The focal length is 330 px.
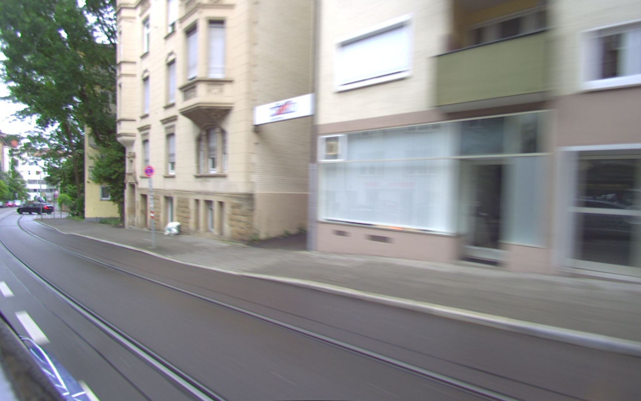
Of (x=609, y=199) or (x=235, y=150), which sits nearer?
(x=609, y=199)

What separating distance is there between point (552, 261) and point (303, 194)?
9.73 meters

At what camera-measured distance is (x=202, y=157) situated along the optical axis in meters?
15.1

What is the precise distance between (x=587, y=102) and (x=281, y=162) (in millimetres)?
9896

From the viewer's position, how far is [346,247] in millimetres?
9176

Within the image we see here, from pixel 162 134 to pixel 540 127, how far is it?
17.0m

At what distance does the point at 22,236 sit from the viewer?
1925 centimetres

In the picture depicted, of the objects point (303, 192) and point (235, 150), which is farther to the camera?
point (303, 192)

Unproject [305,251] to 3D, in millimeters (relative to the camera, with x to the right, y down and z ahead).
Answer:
(-298, 1524, 10019)

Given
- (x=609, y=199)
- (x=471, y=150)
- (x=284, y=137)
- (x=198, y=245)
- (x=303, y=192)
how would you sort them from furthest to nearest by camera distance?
(x=303, y=192) > (x=284, y=137) > (x=198, y=245) > (x=471, y=150) > (x=609, y=199)

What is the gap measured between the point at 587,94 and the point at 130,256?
12202 mm

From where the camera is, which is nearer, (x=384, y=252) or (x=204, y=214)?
(x=384, y=252)

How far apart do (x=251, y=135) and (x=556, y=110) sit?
9.27 m

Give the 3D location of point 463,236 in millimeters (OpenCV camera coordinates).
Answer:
(3477, 847, 7824)

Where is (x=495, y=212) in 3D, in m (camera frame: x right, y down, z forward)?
(5.81, 0.42, 10.77)

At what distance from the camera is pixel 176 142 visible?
1672 cm

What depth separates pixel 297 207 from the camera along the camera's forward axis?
14161 millimetres

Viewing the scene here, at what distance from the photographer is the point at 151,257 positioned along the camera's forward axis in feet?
35.0

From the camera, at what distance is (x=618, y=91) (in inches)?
217

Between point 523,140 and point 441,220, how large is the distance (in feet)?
7.74

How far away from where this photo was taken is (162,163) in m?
18.1

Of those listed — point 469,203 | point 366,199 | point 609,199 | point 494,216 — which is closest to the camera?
point 609,199

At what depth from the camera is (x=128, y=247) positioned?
1271 cm
